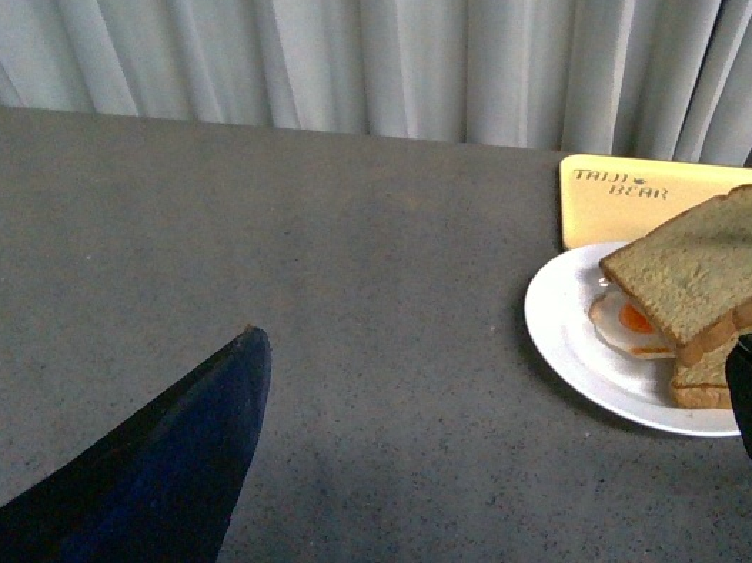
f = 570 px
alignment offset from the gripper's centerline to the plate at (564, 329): 3.3 in right, then 8.4 in down
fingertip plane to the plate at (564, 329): 10.2 in
